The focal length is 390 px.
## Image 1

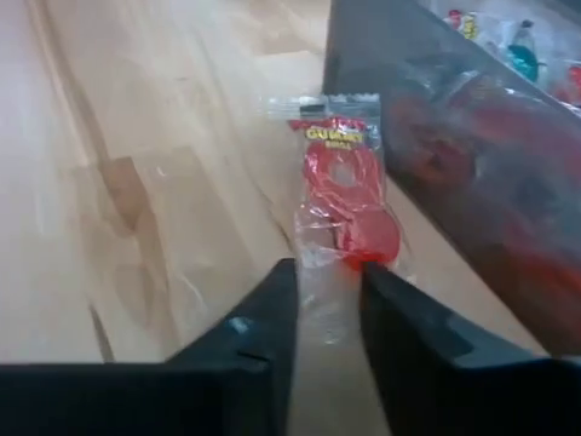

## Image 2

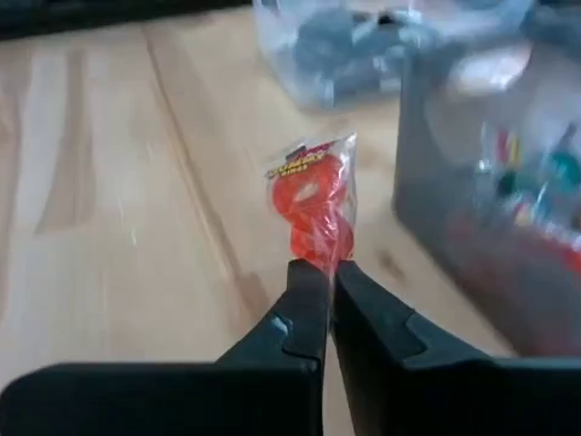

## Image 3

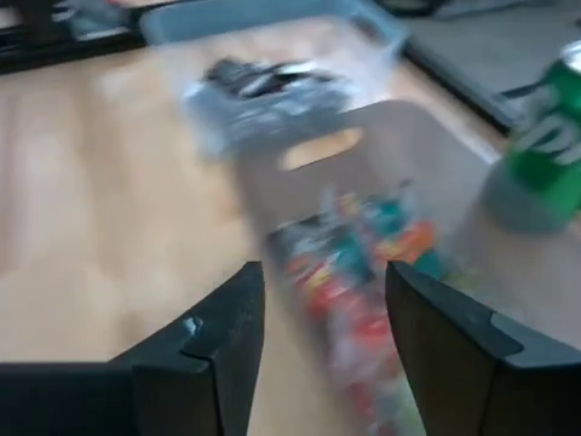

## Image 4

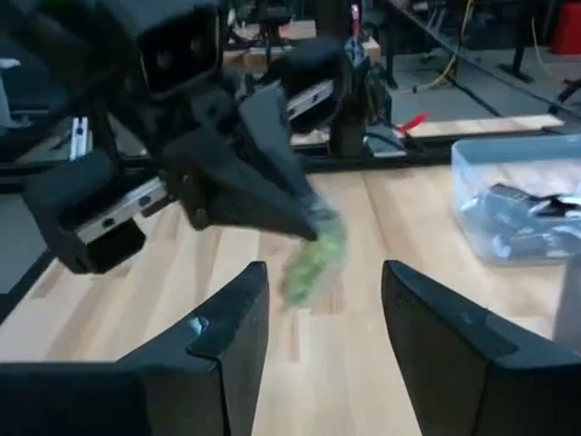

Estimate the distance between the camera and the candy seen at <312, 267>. 7.1 inches
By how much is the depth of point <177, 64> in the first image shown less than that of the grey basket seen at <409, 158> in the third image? 5.3 inches
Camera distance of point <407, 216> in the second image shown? 8.0 inches
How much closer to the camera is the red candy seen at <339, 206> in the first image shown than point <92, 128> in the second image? 6.7 inches
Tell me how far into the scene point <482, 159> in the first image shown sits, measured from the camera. 4.1 inches
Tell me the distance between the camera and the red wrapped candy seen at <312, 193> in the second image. 4.3 inches
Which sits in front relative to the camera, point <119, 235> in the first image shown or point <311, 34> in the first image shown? Point <119, 235> in the first image shown
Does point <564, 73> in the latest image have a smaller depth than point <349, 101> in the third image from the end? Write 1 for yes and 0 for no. 0
